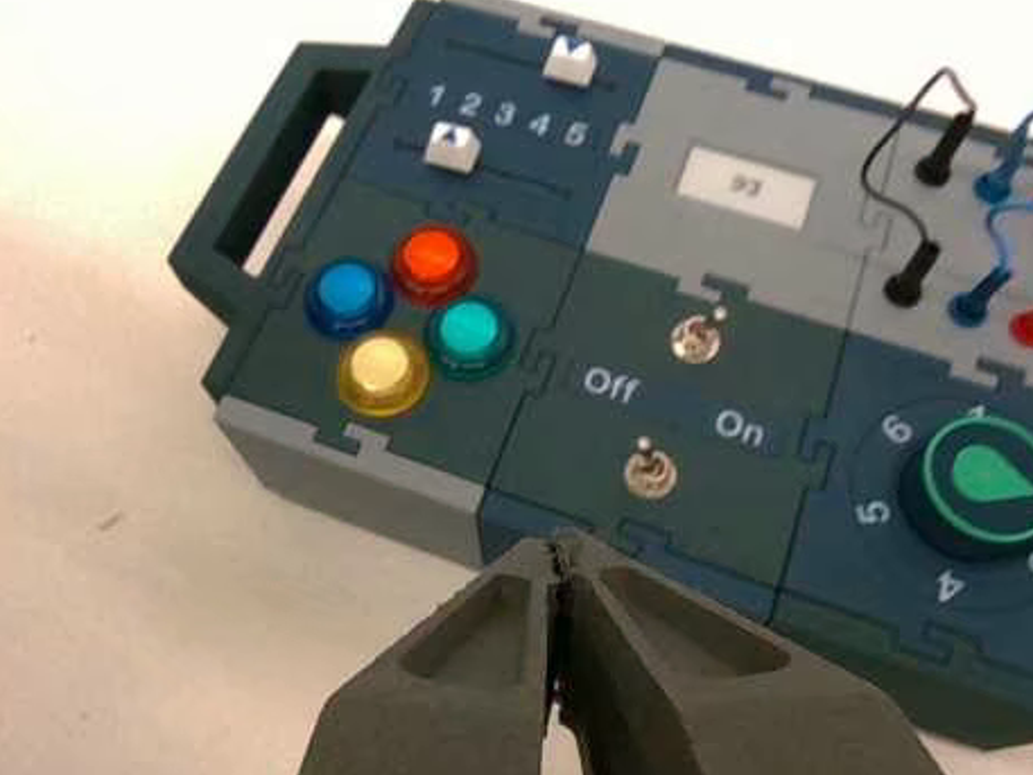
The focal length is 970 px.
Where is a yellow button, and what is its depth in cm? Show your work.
Location: (385, 364)
Opposite edges: (337, 375), (428, 375)
Span in the image = 428 − 337 = 91 px
Physical span ≈ 3.2 cm
Depth = focal length × physical span / span in the image = 970 × 3.2 / 91 = 34.1 cm
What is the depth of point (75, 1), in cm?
54.1
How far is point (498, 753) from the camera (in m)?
0.076
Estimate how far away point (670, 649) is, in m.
0.096
